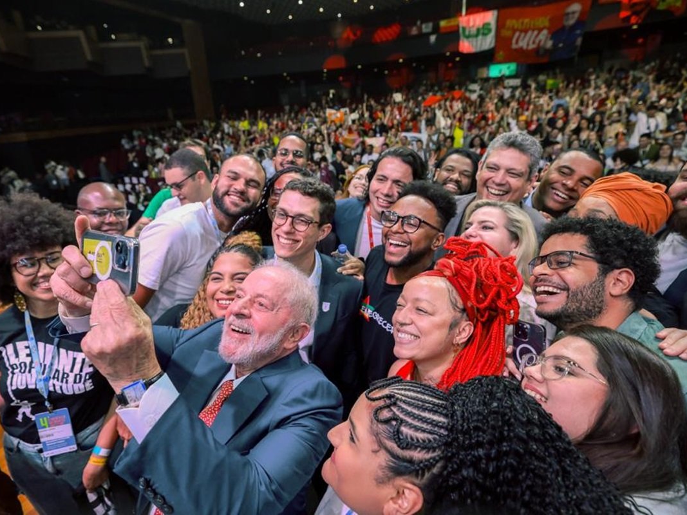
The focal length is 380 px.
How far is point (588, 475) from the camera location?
2.49 feet

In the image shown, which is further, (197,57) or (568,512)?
(197,57)

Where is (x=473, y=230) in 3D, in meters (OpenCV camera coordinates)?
(0.70, -0.15, 2.07)

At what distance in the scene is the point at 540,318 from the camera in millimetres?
1763

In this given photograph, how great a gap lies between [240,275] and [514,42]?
1218 centimetres

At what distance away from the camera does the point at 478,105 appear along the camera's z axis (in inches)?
487

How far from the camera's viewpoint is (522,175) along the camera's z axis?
2665mm

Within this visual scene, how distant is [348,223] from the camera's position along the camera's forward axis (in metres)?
3.09

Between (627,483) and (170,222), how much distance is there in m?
2.45

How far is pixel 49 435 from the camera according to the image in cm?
162

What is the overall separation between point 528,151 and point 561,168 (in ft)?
1.23

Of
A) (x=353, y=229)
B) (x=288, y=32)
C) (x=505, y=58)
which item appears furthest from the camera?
(x=288, y=32)

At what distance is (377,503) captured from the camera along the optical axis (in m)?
0.87

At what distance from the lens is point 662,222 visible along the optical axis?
2.11 meters

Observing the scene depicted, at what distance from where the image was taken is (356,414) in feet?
3.09

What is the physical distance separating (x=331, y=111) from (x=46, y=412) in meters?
10.7

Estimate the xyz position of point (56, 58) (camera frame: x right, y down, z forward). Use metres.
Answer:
(-6.90, -4.77, 9.11)

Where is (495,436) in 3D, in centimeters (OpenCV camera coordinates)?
(29, 35, 74)

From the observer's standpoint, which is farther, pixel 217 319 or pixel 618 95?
pixel 618 95

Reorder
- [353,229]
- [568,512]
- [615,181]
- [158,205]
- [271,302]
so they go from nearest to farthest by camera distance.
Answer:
1. [568,512]
2. [271,302]
3. [615,181]
4. [353,229]
5. [158,205]

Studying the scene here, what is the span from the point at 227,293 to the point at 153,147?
11.3 meters

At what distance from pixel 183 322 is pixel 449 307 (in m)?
1.43

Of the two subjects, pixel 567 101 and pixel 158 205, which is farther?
pixel 567 101
